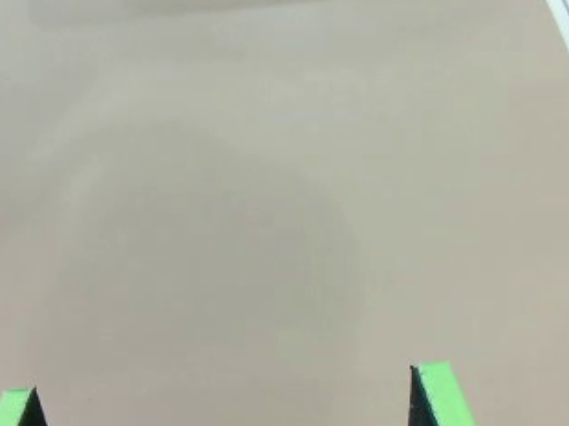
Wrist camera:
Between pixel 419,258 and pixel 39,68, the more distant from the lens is pixel 39,68.
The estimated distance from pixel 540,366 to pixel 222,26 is forty-one centimetres.
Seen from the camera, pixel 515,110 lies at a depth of fifty-six centimetres.
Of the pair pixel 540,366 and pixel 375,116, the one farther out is pixel 375,116.
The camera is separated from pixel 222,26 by sixty-two centimetres.
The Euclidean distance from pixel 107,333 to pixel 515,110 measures thirty-nine centimetres.
